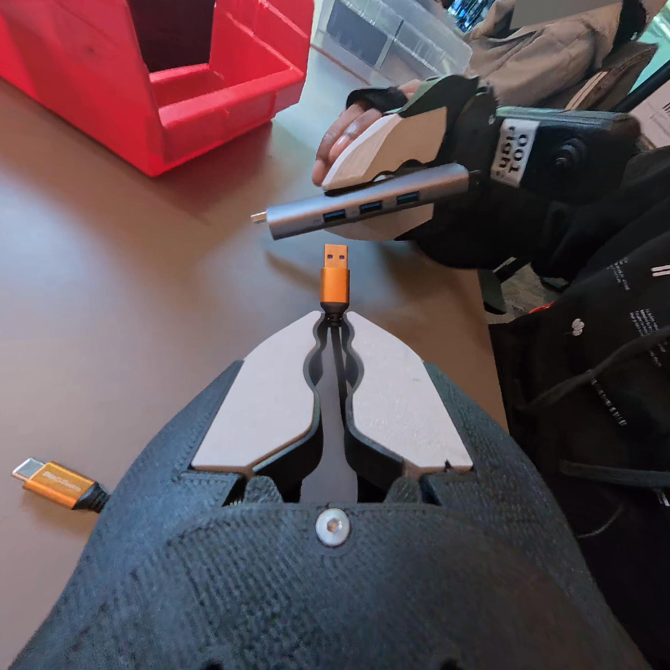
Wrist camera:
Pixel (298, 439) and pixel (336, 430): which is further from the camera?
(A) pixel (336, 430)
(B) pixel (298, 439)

(A)

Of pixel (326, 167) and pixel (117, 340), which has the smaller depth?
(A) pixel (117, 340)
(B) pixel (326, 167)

(A)

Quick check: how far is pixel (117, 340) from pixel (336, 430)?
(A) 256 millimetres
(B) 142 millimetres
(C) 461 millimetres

(B)

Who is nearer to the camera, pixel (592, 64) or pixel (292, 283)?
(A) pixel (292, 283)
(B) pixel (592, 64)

(A)

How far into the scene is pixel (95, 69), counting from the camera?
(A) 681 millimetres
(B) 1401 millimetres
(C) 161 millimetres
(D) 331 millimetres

(C)

